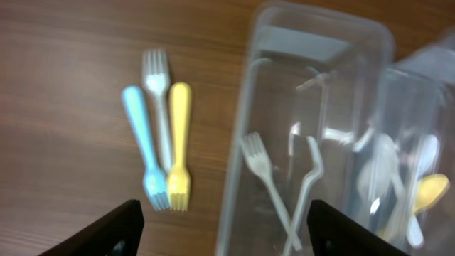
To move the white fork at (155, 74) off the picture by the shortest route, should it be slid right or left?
left
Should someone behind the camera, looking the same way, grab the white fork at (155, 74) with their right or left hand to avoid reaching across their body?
left
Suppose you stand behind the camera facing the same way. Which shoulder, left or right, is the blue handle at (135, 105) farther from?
right
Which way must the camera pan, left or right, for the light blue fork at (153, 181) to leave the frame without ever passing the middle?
right
